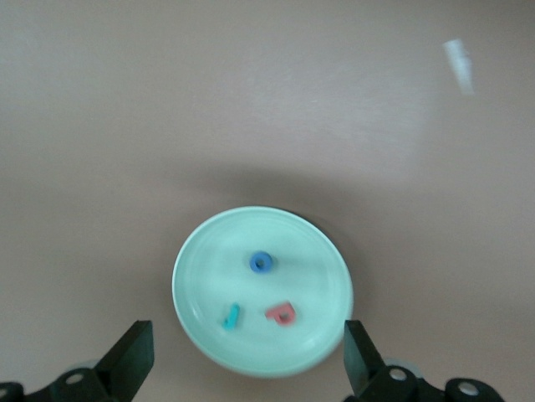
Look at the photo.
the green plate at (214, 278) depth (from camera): 37.1 cm.
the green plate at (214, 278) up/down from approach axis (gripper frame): 4.0 cm down.
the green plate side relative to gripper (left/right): Left.
